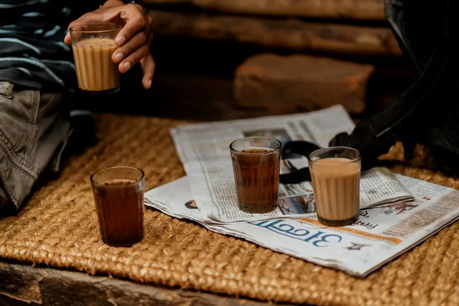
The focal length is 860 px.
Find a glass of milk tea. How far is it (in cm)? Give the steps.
Pixel: (336, 184)
Opposite edges: (333, 147), (339, 226)
Apparent size = sqrt((339 - 333)^2 + (226 - 147)^2) = 79 px
Real size: about 9.1 cm
Depth = focal length * real size / apparent size = 860 * 9.1 / 79 = 99.1 cm
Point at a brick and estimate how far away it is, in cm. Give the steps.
Pixel: (300, 84)
Opposite edges: (234, 82), (366, 84)
Apparent size = sqrt((366 - 234)^2 + (84 - 82)^2) = 132 px
Real size: about 21.7 cm
Depth = focal length * real size / apparent size = 860 * 21.7 / 132 = 141.4 cm
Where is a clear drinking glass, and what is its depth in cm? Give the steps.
Pixel: (119, 204)
Opposite edges: (116, 166), (123, 245)
Apparent size = sqrt((123 - 116)^2 + (245 - 166)^2) = 79 px
Real size: about 9.0 cm
Depth = focal length * real size / apparent size = 860 * 9.0 / 79 = 98.0 cm
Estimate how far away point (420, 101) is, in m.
1.105
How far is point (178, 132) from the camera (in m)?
1.307
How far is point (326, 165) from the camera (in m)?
0.978
